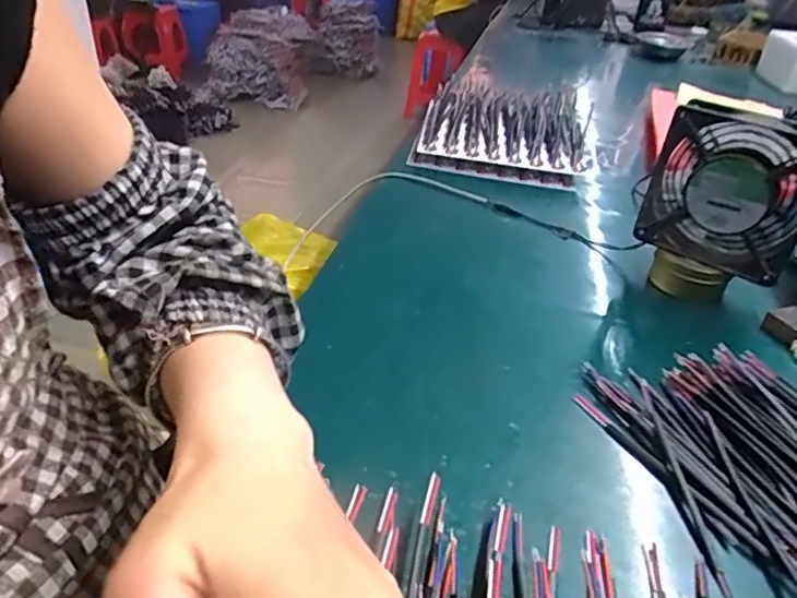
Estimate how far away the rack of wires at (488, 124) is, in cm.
87.3
